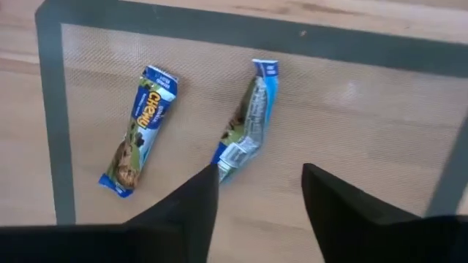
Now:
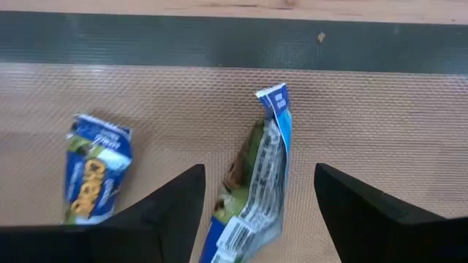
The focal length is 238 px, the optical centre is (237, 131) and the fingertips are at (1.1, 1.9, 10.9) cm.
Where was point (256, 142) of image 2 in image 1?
[251, 90]
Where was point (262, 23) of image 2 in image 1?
[265, 21]
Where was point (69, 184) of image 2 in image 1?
[137, 105]
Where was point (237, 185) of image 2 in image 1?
[237, 122]
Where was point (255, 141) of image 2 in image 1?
[250, 90]
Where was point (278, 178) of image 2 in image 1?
[262, 117]
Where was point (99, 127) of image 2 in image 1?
[159, 74]
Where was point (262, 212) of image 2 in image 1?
[251, 141]
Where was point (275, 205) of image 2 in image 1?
[259, 136]
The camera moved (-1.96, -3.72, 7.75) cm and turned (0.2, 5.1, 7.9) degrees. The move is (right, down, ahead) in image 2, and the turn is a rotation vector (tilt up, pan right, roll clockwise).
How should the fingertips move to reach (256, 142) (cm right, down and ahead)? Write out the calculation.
Match in image 1: (251, 90)
Lens distortion: small
Corrected for the turn = (251, 90) rotated by (-0.2, -5.1, -7.9) degrees = (224, 91)
Disparity in y = 91 − 142 = -51 px
Pixels from centre = 91 − 131 = -40 px
Depth = (focal length × move down − pixels from centre × move ahead) ÷ disparity = (238 × (-3.72) − (-40) × 7.75) ÷ (-51) = (-885.36 − (-310)) ÷ (-51) = -575.36 ÷ (-51) = 11.3 cm
Right of the camera = (x − centre x) × depth ÷ focal length = (256 − 237) × 11.3 ÷ 238 = 0.9 cm
Down from the camera = (y − centre y) × depth ÷ focal length = (142 − 131) × 11.3 ÷ 238 = 0.5 cm
Offset = (right, down, depth) − fingertips = (0.9, 0.5, 11.3) − (1.1, 1.9, 10.9) = (-0.2, -1.4, 0.4) cm
Is that point where the fingertips would close? maybe
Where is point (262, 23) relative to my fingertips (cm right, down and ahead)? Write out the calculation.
Match in image 1: (265, 21)
Lens distortion: small
Corrected for the turn = (265, 21) rotated by (-0.2, -5.1, -7.9) degrees = (229, 21)
Disparity in x = 229 − 262 = -33 px
Pixels from centre = 229 − 237 = -8 px
Depth = (focal length × move right − pixels from centre × move ahead) ÷ disparity = (238 × (-1.96) − (-8) × 7.75) ÷ (-33) = (-466.48 − (-62)) ÷ (-33) = -404.48 ÷ (-33) = 12.3 cm
Right of the camera = (x − centre x) × depth ÷ focal length = (262 − 237) × 12.3 ÷ 238 = 1.3 cm
Down from the camera = (y − centre y) × depth ÷ focal length = (23 − 131) × 12.3 ÷ 238 = -5.6 cm
Offset = (right, down, depth) − fingertips = (1.3, -5.6, 12.3) − (1.1, 1.9, 10.9) = (0.2, -7.5, 1.4) cm
Is that point where the fingertips would close? no
